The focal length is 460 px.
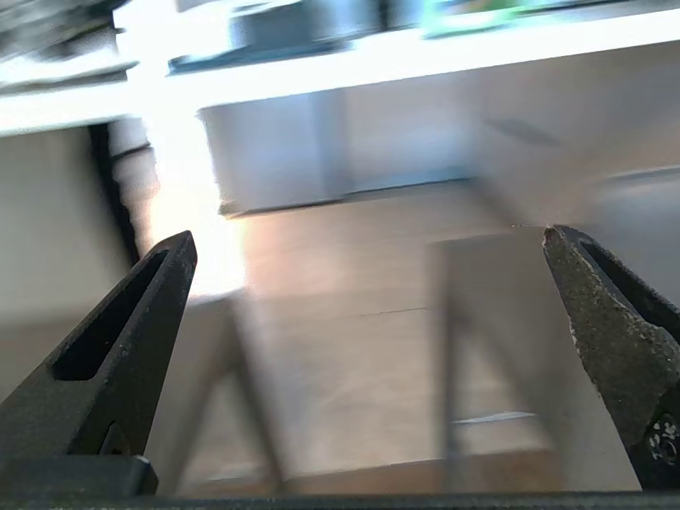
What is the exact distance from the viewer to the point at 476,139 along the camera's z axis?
2.267 metres

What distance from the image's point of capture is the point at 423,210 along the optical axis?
2161 millimetres

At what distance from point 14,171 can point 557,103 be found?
1.485 metres

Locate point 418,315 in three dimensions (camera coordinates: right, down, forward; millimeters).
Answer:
(255, 197, 1473)

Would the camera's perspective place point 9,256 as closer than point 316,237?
Yes

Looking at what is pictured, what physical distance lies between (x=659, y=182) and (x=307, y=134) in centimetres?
215.0

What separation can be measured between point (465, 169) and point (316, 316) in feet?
4.559

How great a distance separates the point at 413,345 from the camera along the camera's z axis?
4.434 feet

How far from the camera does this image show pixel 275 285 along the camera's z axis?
1742 mm

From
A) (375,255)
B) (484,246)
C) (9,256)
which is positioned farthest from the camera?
(375,255)

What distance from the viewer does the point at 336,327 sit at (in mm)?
1473

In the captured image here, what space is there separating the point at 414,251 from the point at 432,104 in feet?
2.944

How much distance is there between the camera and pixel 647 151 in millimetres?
1027

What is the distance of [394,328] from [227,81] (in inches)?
38.58

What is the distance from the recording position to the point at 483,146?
85.89 inches

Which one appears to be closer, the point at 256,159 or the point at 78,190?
the point at 78,190

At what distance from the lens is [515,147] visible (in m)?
1.793

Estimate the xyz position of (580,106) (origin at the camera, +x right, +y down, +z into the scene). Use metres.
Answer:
(0.679, -0.419, 1.286)

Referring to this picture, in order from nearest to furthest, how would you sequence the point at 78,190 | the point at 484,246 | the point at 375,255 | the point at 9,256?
the point at 484,246, the point at 9,256, the point at 78,190, the point at 375,255

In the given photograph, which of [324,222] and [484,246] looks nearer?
[484,246]

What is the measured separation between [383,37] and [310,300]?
3.249ft

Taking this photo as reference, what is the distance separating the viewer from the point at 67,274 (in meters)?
1.153

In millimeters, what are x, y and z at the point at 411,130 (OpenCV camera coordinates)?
(370, -645, 2379)
